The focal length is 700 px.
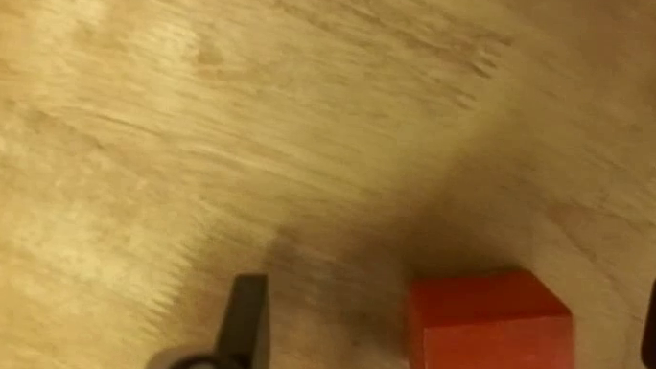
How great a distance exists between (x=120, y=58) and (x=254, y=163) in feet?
0.148

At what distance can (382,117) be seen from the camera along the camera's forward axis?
19.6 centimetres

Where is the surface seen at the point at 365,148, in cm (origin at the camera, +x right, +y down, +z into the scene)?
(1.1, -1.0, 19.7)

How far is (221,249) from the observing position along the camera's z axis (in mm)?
202

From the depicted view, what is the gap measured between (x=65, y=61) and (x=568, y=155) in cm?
14.0

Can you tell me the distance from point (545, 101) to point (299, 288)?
87 mm

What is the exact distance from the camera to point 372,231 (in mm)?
201

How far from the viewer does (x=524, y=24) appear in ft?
0.627

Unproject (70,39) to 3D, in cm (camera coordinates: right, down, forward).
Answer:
(-6.9, -3.8, 19.3)

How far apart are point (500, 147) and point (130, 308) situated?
11.6cm

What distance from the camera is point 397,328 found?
206mm

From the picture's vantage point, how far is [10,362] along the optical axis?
0.685ft

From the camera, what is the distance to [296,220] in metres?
0.201

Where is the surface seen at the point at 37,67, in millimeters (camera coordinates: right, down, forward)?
(-78, -31, 195)

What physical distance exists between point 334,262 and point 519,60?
76 mm

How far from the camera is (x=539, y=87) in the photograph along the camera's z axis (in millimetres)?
194

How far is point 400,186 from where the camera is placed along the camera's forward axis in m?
0.199

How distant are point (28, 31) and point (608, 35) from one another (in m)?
0.155
